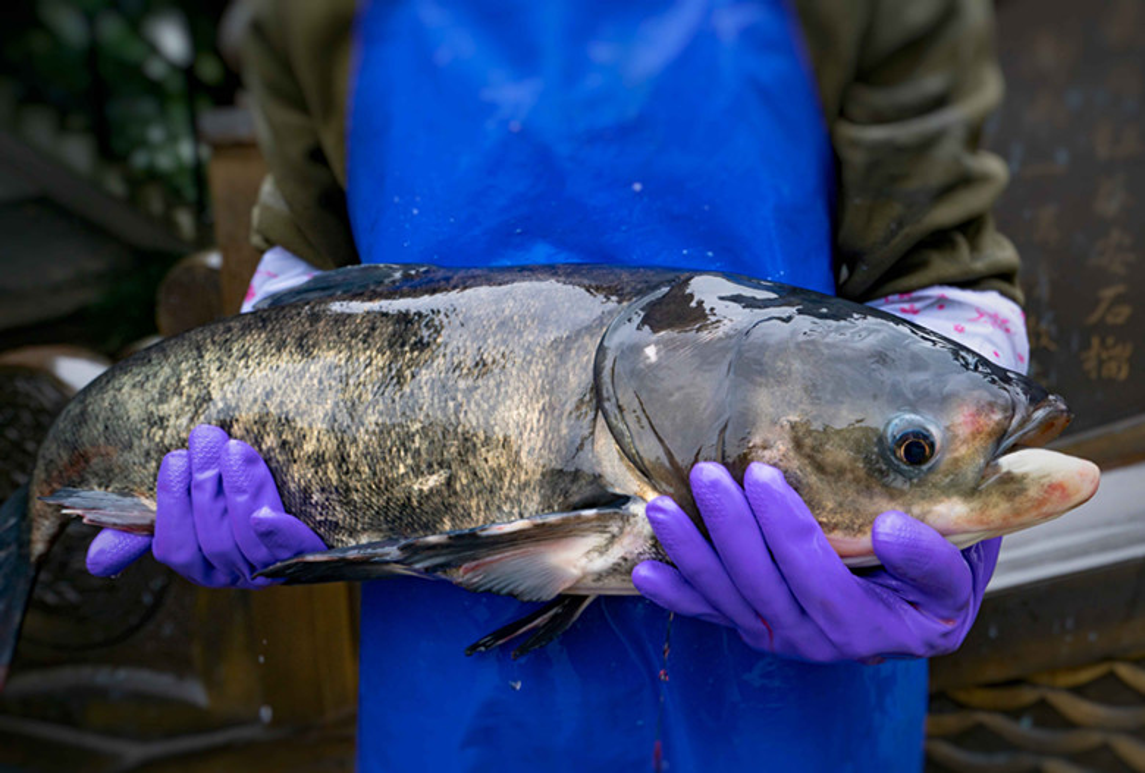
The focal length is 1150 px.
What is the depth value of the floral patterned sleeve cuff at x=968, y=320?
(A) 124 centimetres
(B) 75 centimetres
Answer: (B) 75 centimetres
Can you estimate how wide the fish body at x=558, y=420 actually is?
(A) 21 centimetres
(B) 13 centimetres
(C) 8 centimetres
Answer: (A) 21 centimetres
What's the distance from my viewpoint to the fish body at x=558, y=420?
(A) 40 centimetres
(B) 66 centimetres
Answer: (B) 66 centimetres
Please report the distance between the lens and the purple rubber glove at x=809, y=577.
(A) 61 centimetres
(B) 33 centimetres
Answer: (A) 61 centimetres
